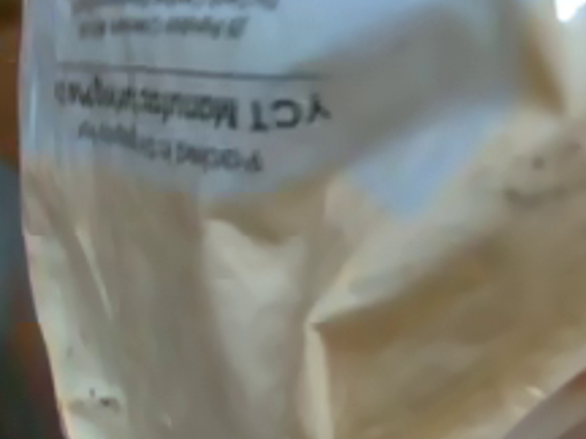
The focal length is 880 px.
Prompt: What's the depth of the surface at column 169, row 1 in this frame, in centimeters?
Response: 10

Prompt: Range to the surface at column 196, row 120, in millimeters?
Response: 97

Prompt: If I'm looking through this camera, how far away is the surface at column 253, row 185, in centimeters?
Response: 10

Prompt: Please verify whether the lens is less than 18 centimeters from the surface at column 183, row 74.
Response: Yes

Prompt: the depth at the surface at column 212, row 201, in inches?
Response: 4

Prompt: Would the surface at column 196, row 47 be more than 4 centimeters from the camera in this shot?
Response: Yes

